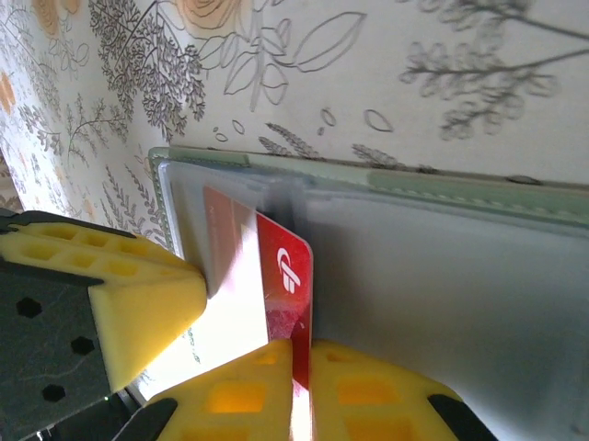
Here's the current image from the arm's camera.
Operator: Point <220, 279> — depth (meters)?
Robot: It's 0.128 m away.
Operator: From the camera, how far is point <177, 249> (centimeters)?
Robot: 15.2 cm from the camera.
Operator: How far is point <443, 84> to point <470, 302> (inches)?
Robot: Around 1.6 in, point to point.
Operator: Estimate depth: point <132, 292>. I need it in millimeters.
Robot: 105 mm, roughly.
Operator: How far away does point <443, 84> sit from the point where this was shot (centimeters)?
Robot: The camera is 6.3 cm from point <443, 84>.
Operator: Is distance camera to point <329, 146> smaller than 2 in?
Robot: no
